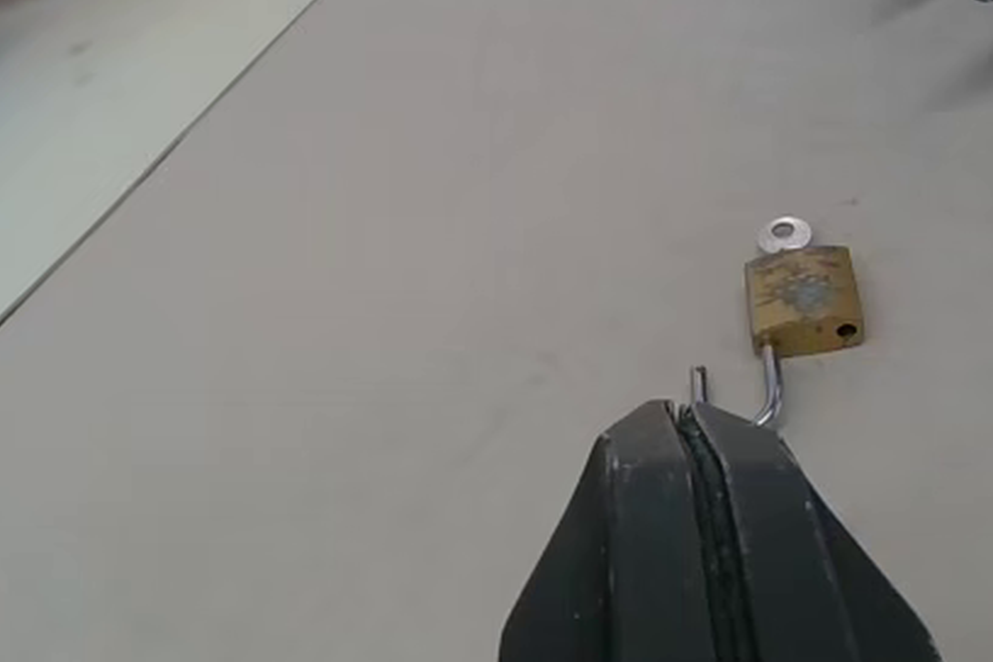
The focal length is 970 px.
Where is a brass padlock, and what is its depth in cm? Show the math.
Location: (801, 288)
Endpoints: (749, 292), (855, 280)
Size in pixels = √((855 − 749)² + (292 − 280)²) = 107 px
Actual size ≈ 2.3 cm
Depth = focal length × actual size / size in pixels = 970 × 2.3 / 107 = 20.9 cm
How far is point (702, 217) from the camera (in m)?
0.247
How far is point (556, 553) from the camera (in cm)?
7.3
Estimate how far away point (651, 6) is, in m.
0.316
